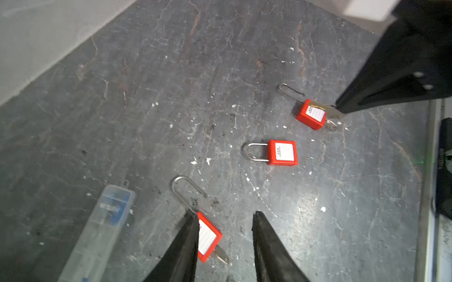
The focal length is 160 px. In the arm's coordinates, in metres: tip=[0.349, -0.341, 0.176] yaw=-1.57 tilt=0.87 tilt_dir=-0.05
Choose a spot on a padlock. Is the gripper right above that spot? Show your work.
Padlock: at (281, 150)
Where the gripper would land: (218, 213)
Error right in the image ≈ 0.105 m
Error up in the image ≈ 0.090 m
Image right, in the arm's axes = (cos(yaw), sin(yaw)) = (cos(-1.57), sin(-1.57)) = (0.001, -1.000)
Image up, in the arm's axes = (-sin(yaw), cos(yaw)) = (1.000, 0.001)
Move = error right × image right + error up × image up = 0.105 × (0.001, -1.000) + 0.090 × (1.000, 0.001) = (0.090, -0.105) m
Goal = tip + move = (0.349, -0.341) + (0.090, -0.105) = (0.439, -0.446) m
Length of the move = √(0.090² + (-0.105)²) = 0.138 m
Lined up (within 0.02 m)? 0.138 ≥ 0.02, so no
